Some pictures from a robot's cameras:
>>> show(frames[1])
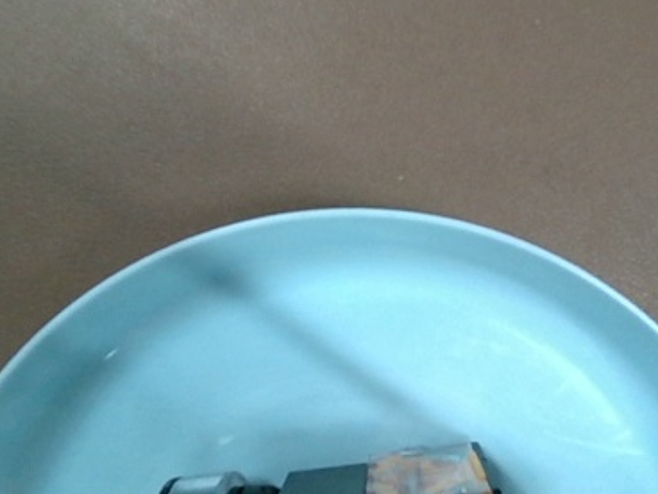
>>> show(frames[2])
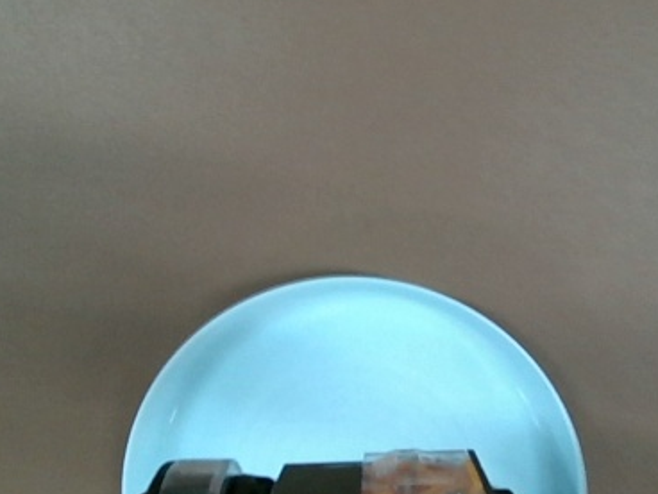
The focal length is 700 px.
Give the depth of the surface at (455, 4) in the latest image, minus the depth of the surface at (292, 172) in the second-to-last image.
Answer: 10.8 cm
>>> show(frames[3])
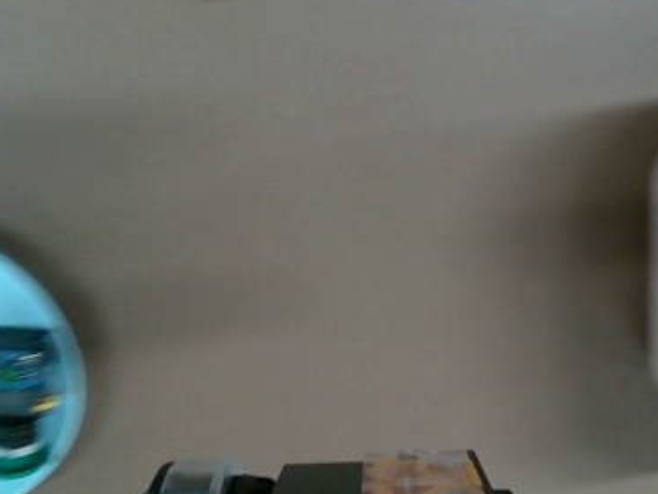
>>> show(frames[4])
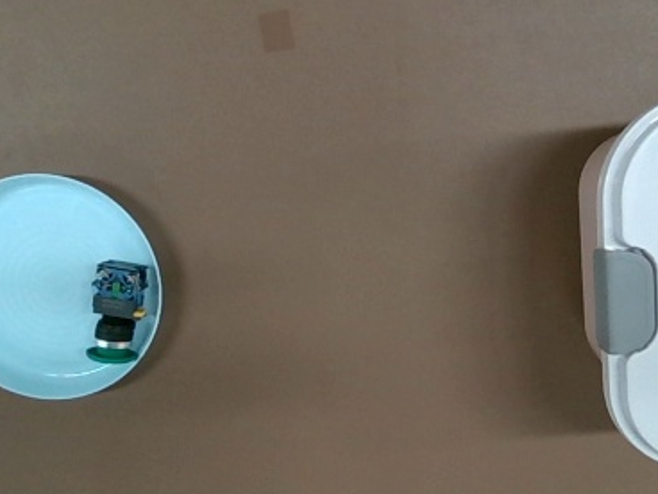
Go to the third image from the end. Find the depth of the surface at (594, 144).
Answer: approximately 26.7 cm
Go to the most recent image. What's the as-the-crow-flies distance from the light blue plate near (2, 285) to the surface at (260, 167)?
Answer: approximately 23.5 cm
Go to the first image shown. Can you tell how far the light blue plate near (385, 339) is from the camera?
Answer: approximately 15.5 cm
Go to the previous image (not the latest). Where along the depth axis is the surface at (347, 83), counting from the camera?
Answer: approximately 36.9 cm
